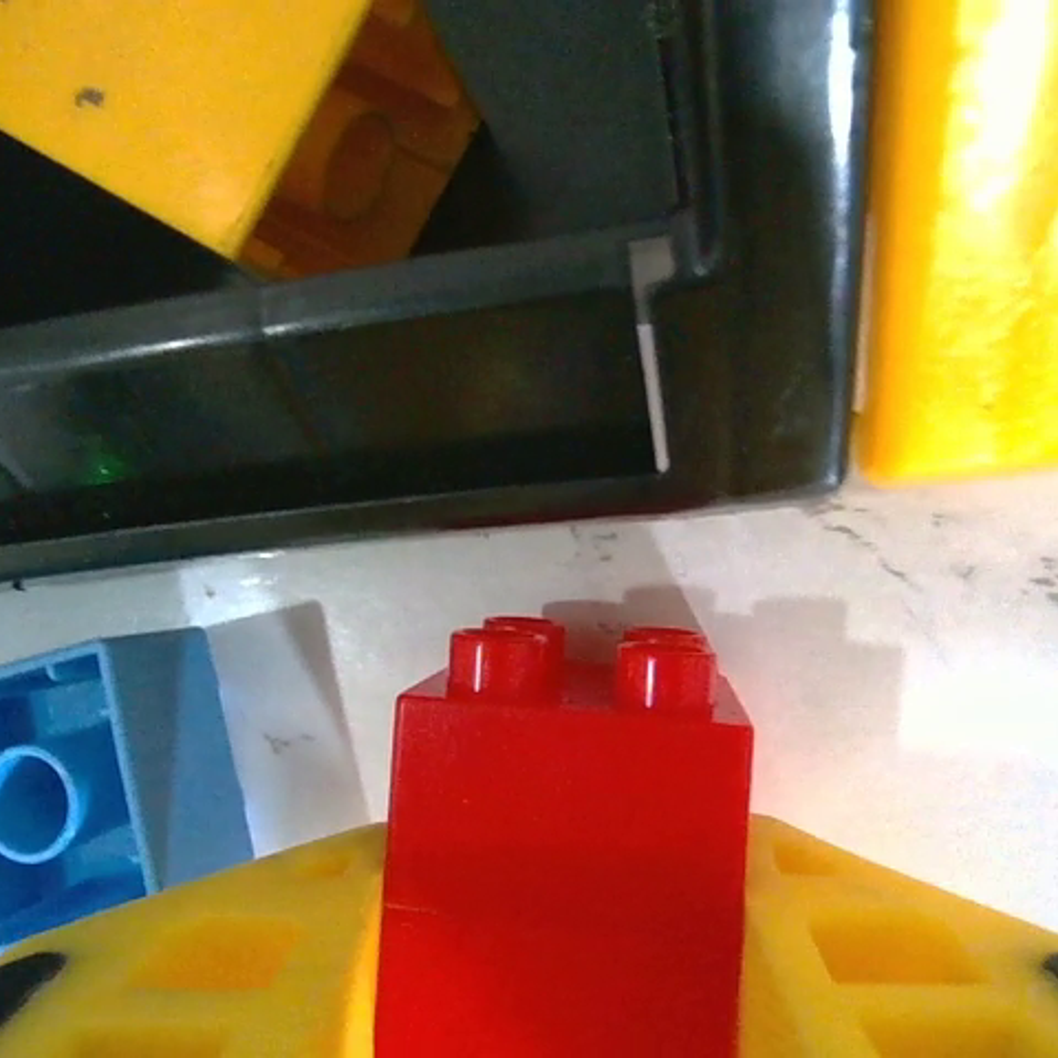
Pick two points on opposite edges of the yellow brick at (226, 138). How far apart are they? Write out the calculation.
Real size ≈ 4.9 cm
Opposite edges: (14, 138), (470, 138)
Apparent size = 470 − 14 = 456 px
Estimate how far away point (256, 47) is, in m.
0.080
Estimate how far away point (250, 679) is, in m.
0.115
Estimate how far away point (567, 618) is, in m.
0.108
